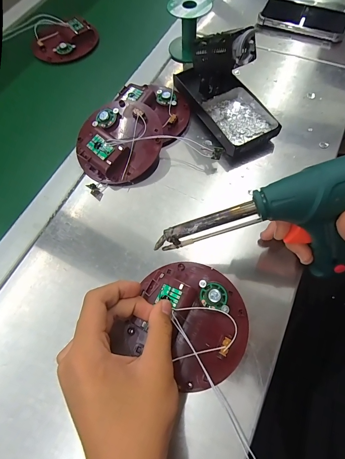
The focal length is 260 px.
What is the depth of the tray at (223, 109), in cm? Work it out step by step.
Endpoints: (191, 68), (256, 147)
True size ≈ 14.7 cm
Size in the image = √((256 - 191)² + (147 - 68)²) = 102 px
Depth = focal length · true size / size in the image = 260 · 14.7 / 102 = 37.5 cm
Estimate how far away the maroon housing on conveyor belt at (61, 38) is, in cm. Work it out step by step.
Endpoints: (32, 51), (98, 34)
True size ≈ 12.3 cm
Size in the image = √((98 - 32)² + (51 - 34)²) = 68 px
Depth = focal length · true size / size in the image = 260 · 12.3 / 68 = 47.0 cm
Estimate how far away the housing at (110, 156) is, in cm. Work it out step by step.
Endpoints: (76, 143), (162, 143)
True size ≈ 11.7 cm
Size in the image = 162 - 76 = 86 px
Depth = focal length · true size / size in the image = 260 · 11.7 / 86 = 35.4 cm
